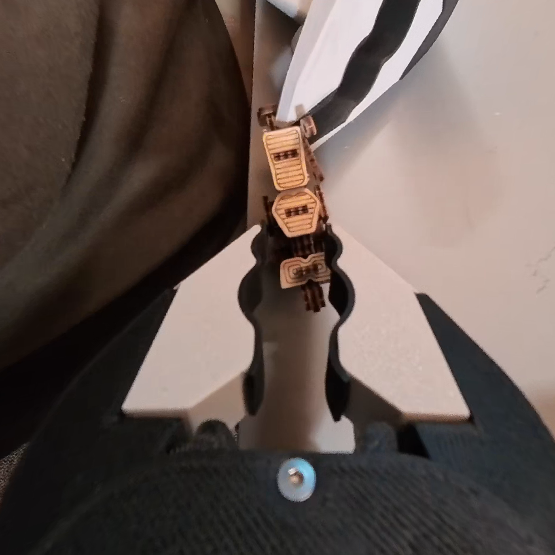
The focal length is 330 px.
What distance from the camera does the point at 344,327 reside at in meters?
0.082

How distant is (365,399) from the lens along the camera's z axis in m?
0.069

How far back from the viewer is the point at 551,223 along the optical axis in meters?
0.174

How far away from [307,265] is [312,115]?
6.5 centimetres

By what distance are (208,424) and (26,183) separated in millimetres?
121

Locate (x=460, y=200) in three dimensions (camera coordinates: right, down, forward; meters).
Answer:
(0.104, -0.044, 0.176)

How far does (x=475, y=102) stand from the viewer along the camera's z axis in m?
0.180

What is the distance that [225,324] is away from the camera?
84 mm

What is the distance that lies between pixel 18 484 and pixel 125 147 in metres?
0.131

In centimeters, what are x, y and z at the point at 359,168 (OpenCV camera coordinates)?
(4.7, -6.2, 17.7)

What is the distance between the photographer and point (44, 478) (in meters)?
0.059

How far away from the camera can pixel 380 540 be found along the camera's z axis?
0.046 meters

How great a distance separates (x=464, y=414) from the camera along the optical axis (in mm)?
63

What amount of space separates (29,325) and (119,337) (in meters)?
0.098

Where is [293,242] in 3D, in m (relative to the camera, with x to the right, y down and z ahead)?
(0.008, -0.016, 0.138)

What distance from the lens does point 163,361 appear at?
7.6 centimetres
